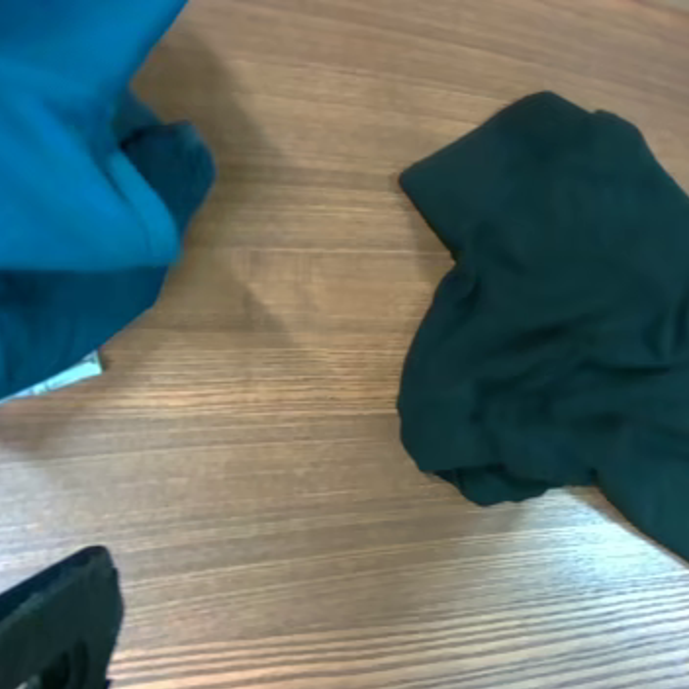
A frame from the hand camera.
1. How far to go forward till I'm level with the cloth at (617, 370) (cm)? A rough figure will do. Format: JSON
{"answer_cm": 34}
